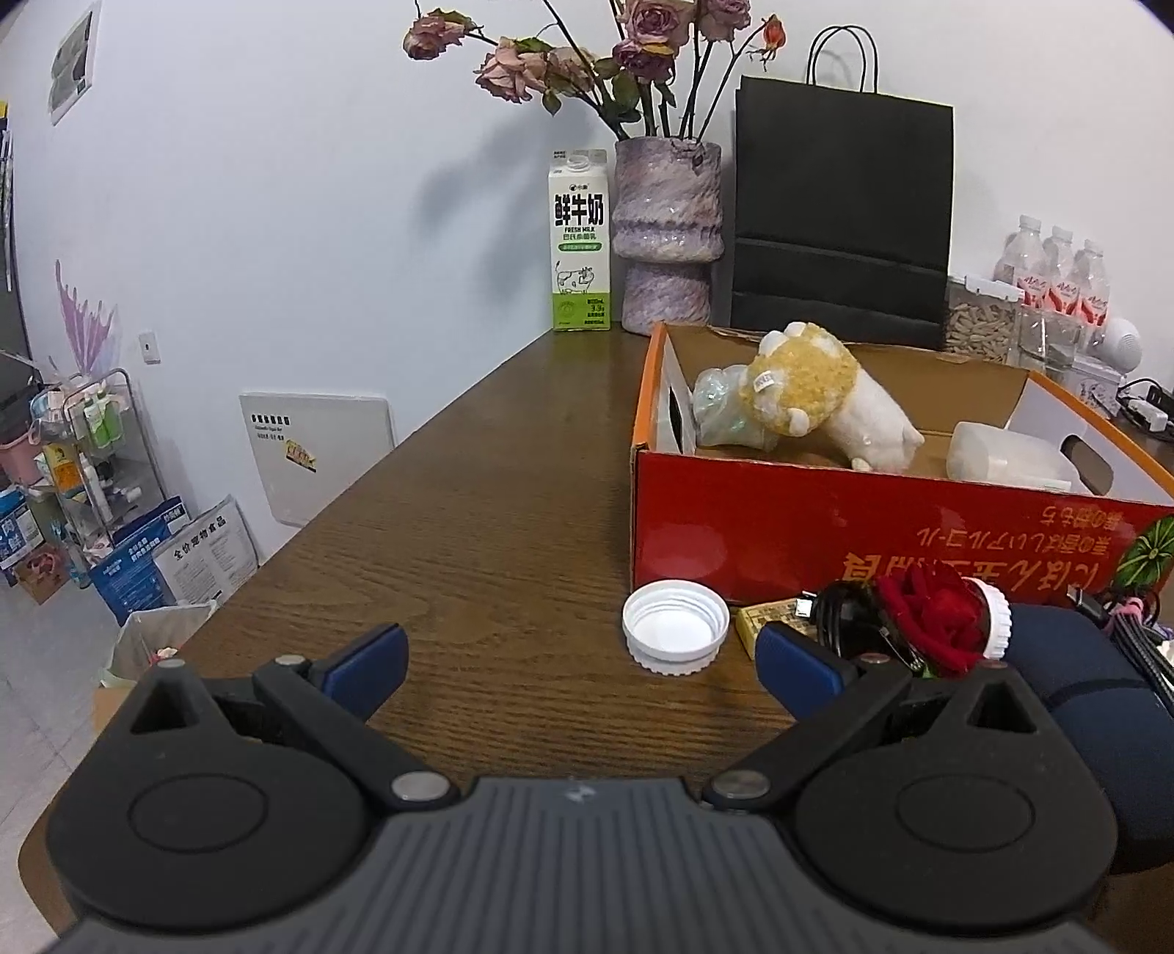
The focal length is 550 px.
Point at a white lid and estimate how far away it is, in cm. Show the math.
Location: (674, 621)
Edge pixels: (623, 627), (728, 627)
Apparent size = 728 - 623 = 105 px
Real size: about 4.1 cm
Distance = focal length * real size / apparent size = 550 * 4.1 / 105 = 21.5 cm
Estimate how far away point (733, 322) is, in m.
0.60
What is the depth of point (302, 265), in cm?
85.2
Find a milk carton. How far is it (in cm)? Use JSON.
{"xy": [580, 210], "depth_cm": 60.3}
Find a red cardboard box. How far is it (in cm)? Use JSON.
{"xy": [752, 525], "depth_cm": 20.5}
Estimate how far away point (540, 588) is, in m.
0.25
